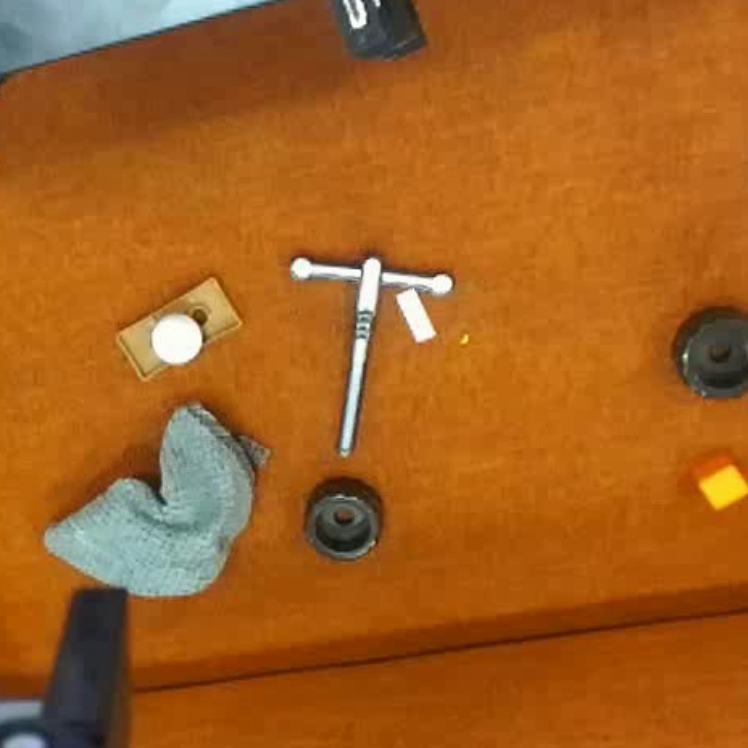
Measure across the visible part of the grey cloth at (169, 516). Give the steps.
Physical span ≈ 9.8 cm
Opposite edges: (133, 478), (221, 572)
Span in the image = √((221 − 133)² + (572 − 478)²) = 129 px
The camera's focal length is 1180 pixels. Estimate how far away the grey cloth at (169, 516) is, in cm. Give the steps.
Distance from the camera = focal length × physical span ÷ span in the image = 1180 × 9.8 ÷ 129 = 89.6 cm
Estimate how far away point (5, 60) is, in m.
0.538
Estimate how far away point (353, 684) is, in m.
0.941
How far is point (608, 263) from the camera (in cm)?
81.6
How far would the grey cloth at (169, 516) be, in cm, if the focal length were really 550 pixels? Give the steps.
Distance from the camera = focal length × physical span ÷ span in the image = 550 × 9.8 ÷ 129 = 41.8 cm
